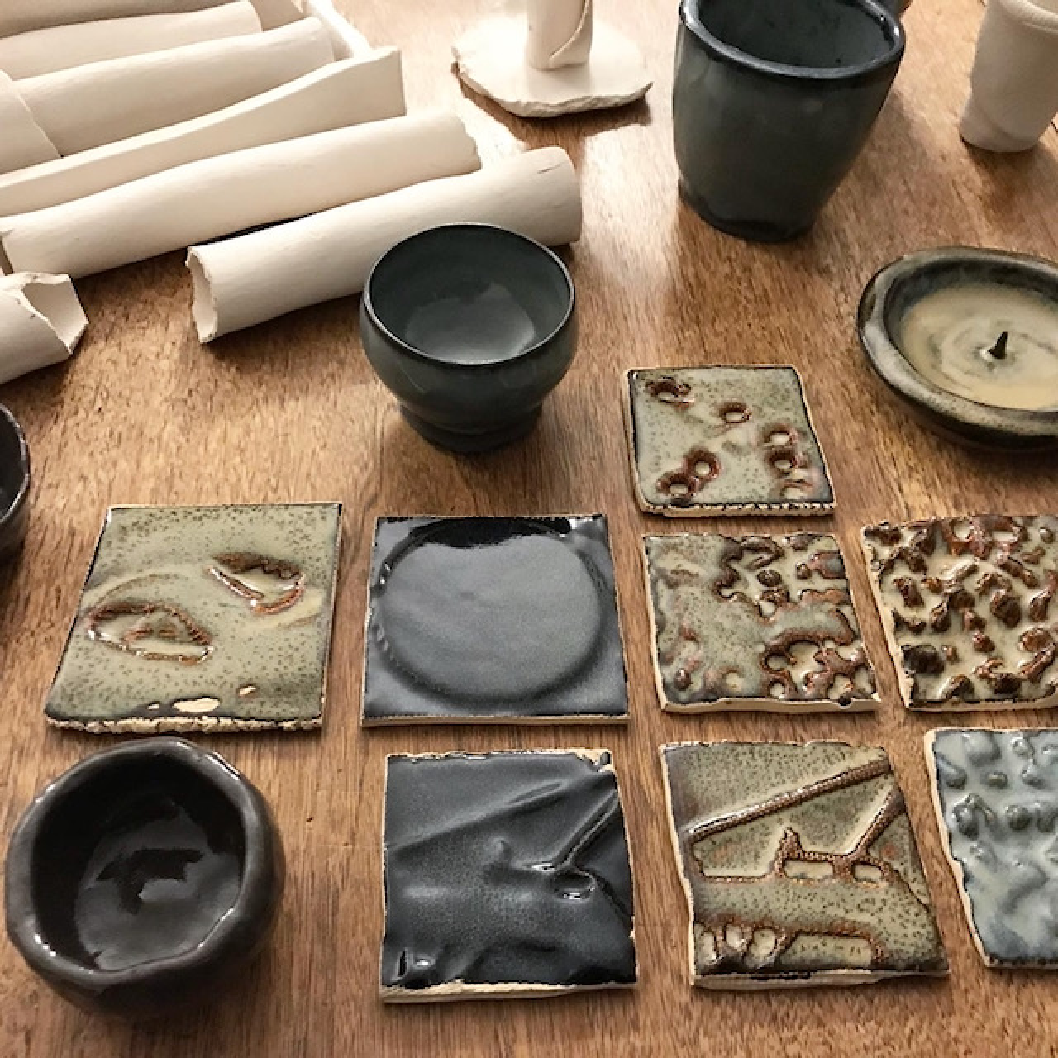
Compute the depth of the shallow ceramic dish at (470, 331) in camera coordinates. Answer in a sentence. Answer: The distance between the lens and the shallow ceramic dish at (470, 331) is 69.8 cm.
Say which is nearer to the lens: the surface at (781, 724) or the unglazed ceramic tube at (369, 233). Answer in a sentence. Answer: When the surface at (781, 724) and the unglazed ceramic tube at (369, 233) are compared by distance to the camera, the closer is the surface at (781, 724).
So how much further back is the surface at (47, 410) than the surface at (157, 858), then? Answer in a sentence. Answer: Depth-wise, the surface at (47, 410) exceeds the surface at (157, 858) by 14.1 cm.
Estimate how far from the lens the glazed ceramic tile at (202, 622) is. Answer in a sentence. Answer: The depth at the glazed ceramic tile at (202, 622) is 62.2 cm.
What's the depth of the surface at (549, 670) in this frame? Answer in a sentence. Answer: The estimated depth of the surface at (549, 670) from the camera is 61.7 cm.
